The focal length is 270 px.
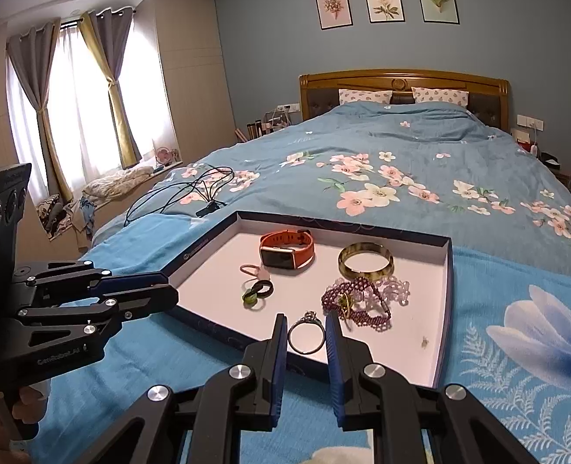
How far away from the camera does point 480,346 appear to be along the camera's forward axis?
164 mm

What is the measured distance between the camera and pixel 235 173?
108.5cm

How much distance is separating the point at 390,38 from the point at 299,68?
2.946 feet

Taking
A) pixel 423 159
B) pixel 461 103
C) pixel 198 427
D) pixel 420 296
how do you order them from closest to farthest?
pixel 198 427 < pixel 420 296 < pixel 423 159 < pixel 461 103

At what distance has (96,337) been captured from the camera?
10.4cm

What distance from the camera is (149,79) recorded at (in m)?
2.10

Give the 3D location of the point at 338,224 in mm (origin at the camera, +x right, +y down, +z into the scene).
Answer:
(65, -10, 323)

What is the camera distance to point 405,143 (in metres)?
1.04

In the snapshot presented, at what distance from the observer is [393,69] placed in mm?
1748

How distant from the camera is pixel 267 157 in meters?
1.13

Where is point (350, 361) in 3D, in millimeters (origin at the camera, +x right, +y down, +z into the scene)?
(21, 42, 78)

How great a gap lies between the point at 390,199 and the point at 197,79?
2.62 metres

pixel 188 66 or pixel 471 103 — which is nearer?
pixel 471 103

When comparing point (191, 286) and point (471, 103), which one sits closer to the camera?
point (191, 286)

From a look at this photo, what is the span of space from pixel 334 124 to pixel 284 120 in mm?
1062

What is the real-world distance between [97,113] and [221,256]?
2.57 m

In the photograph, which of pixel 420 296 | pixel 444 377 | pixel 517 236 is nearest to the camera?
pixel 444 377

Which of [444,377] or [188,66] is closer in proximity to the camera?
[444,377]

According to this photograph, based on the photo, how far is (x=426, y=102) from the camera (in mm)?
1572

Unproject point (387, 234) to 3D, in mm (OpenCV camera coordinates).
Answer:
(118, 1, 295)

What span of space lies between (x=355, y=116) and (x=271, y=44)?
132.6cm

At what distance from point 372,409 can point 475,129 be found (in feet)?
6.02

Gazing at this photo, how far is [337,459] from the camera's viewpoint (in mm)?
121
